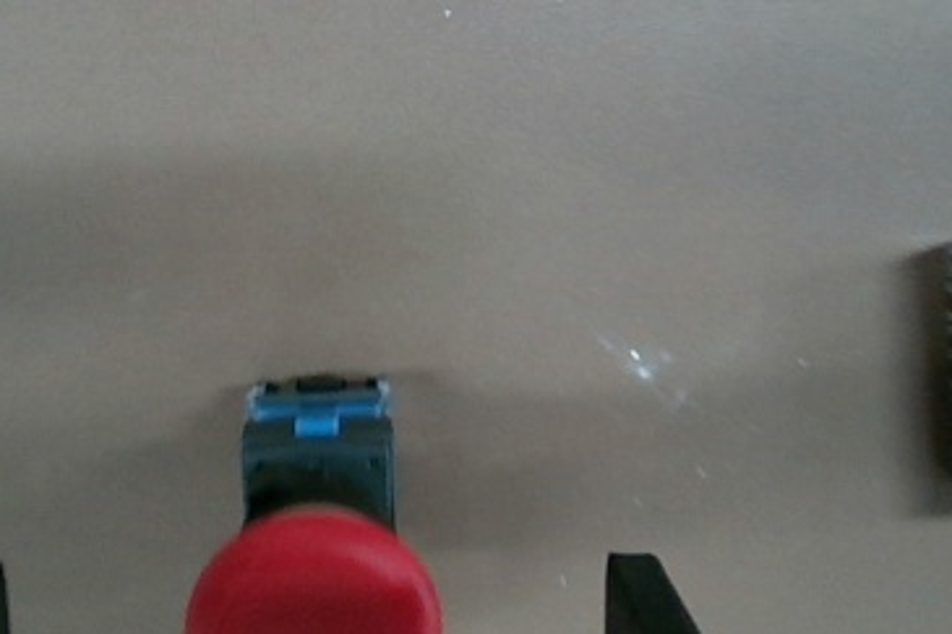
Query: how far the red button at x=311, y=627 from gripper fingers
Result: Around 1.5 centimetres to the red button at x=311, y=627.
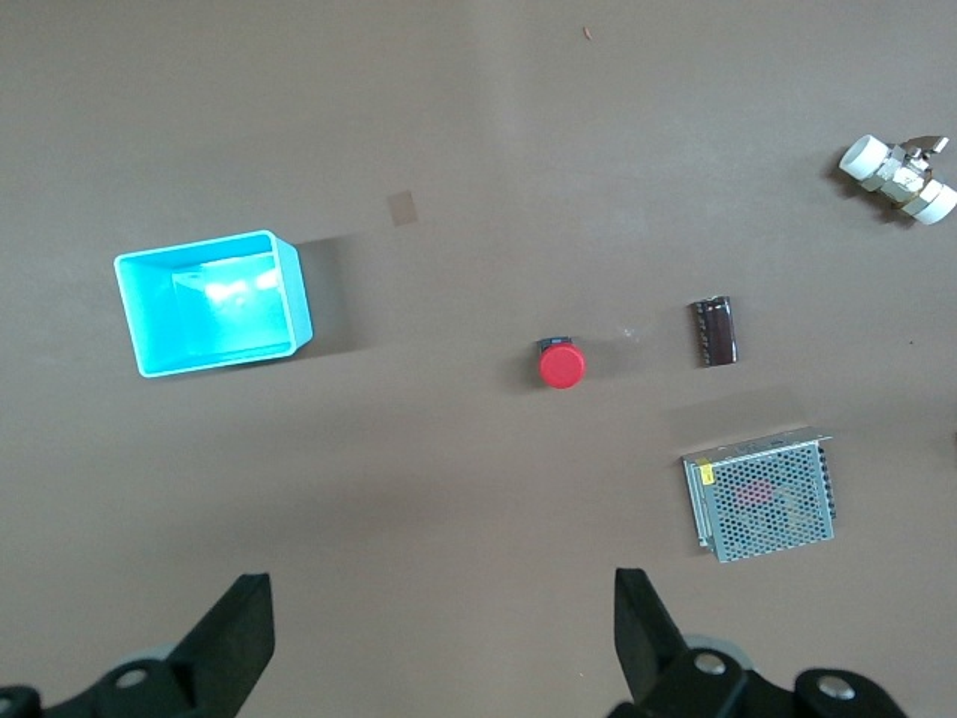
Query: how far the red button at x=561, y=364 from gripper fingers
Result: Around 34.1 centimetres to the red button at x=561, y=364.
